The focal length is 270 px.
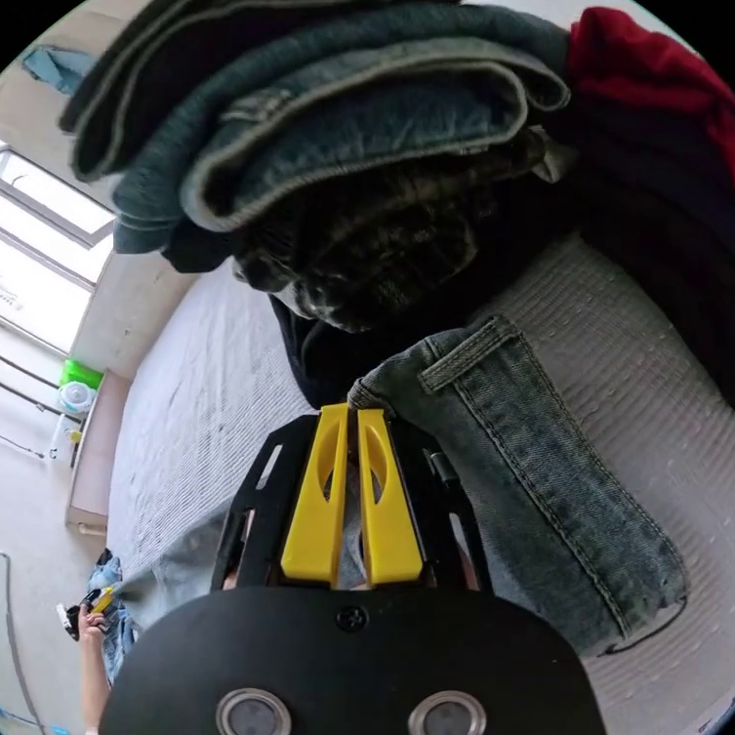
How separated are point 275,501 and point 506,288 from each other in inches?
10.21

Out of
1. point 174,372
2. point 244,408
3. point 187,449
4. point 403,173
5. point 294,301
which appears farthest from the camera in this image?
point 174,372

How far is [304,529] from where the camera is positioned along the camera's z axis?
61 millimetres

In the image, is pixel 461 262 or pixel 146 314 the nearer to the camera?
pixel 461 262

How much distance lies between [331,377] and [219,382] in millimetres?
395

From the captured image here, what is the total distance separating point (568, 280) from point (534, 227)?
57 mm

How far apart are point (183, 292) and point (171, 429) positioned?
1.26 m

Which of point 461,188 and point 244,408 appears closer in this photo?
point 461,188

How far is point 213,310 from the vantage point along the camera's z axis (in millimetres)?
826

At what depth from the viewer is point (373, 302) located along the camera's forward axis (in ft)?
0.68

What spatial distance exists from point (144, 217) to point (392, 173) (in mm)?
135

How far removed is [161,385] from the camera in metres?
0.91

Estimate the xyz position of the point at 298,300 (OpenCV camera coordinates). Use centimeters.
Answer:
(-5.5, -5.5, 21.3)

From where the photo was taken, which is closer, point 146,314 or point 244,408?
point 244,408

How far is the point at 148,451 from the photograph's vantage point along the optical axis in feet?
2.35

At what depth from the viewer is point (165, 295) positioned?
1.46 m

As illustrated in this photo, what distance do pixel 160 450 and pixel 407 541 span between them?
0.86m

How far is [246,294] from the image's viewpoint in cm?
66.8

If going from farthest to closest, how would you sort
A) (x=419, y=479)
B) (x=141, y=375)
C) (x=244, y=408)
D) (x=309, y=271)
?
1. (x=141, y=375)
2. (x=244, y=408)
3. (x=309, y=271)
4. (x=419, y=479)

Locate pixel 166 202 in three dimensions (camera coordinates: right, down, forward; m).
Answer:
(-0.078, -0.069, 0.081)

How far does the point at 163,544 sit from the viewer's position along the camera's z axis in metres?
0.42

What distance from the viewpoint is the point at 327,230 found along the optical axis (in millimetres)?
154

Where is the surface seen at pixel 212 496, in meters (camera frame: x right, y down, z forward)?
(-0.258, 0.206, 0.374)
